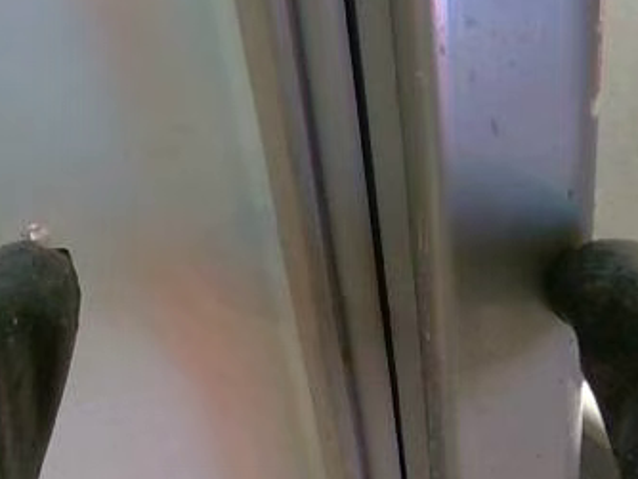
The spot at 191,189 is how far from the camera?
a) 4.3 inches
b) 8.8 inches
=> a)
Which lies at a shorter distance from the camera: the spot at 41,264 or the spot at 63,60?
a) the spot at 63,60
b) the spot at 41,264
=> b)
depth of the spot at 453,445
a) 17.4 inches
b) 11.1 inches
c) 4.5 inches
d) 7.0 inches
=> c)
